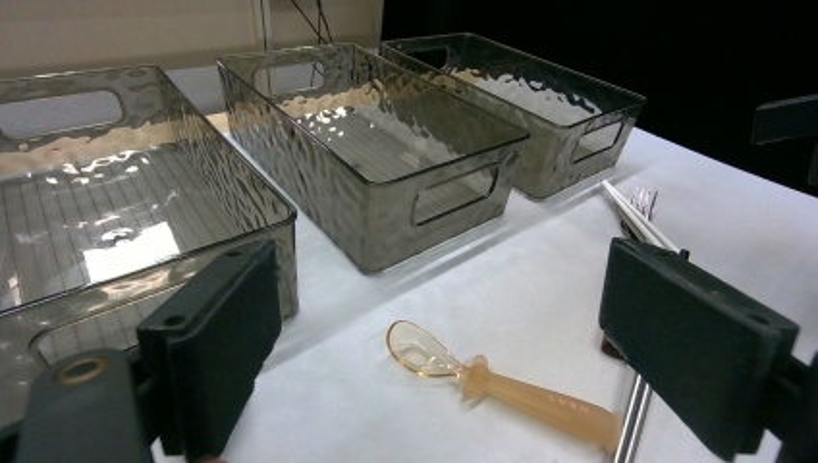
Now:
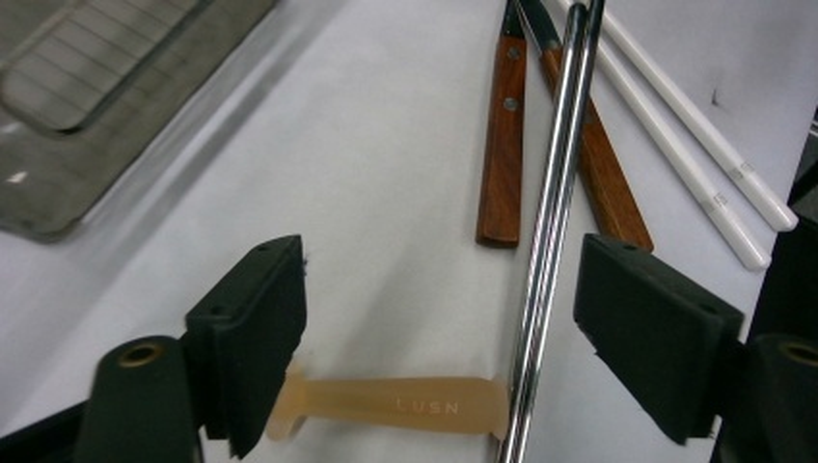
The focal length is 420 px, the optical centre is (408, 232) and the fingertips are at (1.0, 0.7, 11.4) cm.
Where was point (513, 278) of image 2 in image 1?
[625, 376]
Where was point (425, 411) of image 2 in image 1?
[566, 405]
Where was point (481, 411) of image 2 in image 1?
[602, 422]
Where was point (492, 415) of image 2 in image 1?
[609, 428]
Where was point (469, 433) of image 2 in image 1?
[589, 440]
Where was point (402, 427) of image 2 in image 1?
[544, 420]
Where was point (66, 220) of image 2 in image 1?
[381, 265]
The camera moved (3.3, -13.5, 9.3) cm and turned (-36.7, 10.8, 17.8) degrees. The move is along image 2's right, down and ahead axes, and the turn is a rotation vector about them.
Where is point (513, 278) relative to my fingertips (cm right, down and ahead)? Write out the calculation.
In image 1: (625, 376)
Lens distortion: small
With the camera's turn undone = (625, 376) rotated by (36.7, -10.8, -17.8) degrees = (527, 41)
Disparity in y = 41 − 278 = -237 px
Pixels from centre = 41 − 232 = -191 px
Depth = (focal length × move down − pixels from centre × move ahead) / disparity = (420 × (-13.5) − (-191) × 9.3) / (-237) = (-5670 − (-1776.3)) / (-237) = -3893.7 / (-237) = 16.4 cm
Right of the camera = (x − centre x) × depth / focal length = (513 − 408) × 16.4 / 420 = 4.1 cm
Down from the camera = (y − centre y) × depth / focal length = (278 − 232) × 16.4 / 420 = 1.8 cm
Offset = (right, down, depth) − fingertips = (4.1, 1.8, 16.4) − (1.0, 0.7, 11.4) = (3.1, 1.1, 5.0) cm
If I closed now, would that point be between the fingertips? no
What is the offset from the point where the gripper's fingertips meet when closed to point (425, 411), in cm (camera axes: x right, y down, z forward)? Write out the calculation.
In image 1: (566, 405)
Lens distortion: small
With the camera's turn undone = (566, 405) rotated by (36.7, -10.8, -17.8) degrees = (478, 86)
Disparity in y = 86 − 411 = -325 px
Pixels from centre = 86 − 232 = -146 px
Depth = (focal length × move down − pixels from centre × move ahead) / disparity = (420 × (-13.5) − (-146) × 9.3) / (-325) = (-5670 − (-1357.8)) / (-325) = -4312.2 / (-325) = 13.3 cm
Right of the camera = (x − centre x) × depth / focal length = (425 − 408) × 13.3 / 420 = 0.5 cm
Down from the camera = (y − centre y) × depth / focal length = (411 − 232) × 13.3 / 420 = 5.7 cm
Offset = (right, down, depth) − fingertips = (0.5, 5.7, 13.3) − (1.0, 0.7, 11.4) = (-0.5, 5.0, 1.9) cm
If I closed now, would that point be between the fingertips? no
